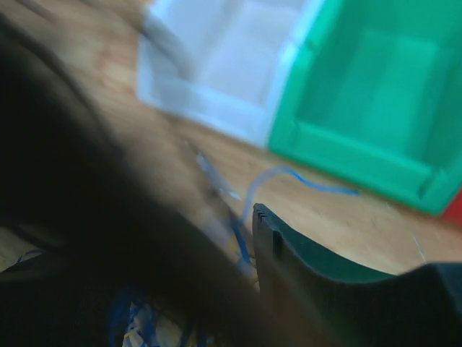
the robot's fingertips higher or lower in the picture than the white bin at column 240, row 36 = lower
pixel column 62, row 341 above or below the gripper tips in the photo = below
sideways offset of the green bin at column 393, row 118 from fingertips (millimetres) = right 158
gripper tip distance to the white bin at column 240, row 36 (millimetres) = 232
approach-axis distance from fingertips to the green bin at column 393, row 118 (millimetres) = 120
